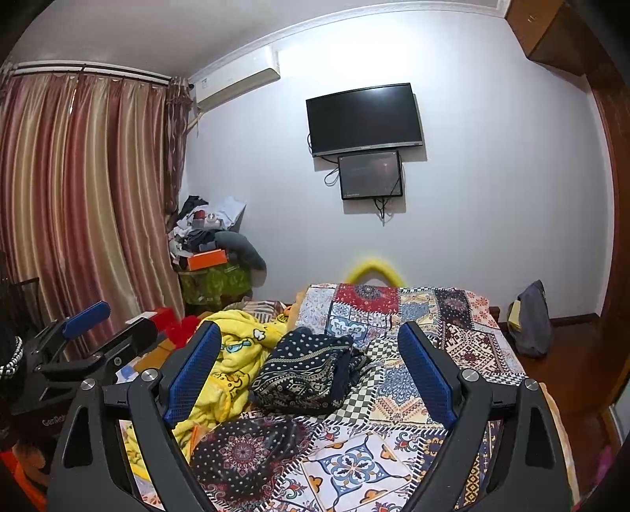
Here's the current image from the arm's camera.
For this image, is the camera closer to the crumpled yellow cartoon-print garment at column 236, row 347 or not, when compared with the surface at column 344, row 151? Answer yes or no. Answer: Yes
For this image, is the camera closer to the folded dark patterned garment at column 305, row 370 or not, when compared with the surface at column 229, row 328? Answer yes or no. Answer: Yes
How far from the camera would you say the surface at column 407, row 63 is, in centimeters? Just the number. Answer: 112.4
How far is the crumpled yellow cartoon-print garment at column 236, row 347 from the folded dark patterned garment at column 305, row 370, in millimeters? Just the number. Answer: 230
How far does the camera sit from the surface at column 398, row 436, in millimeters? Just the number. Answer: 315
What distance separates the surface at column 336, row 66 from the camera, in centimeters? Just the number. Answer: 131.4
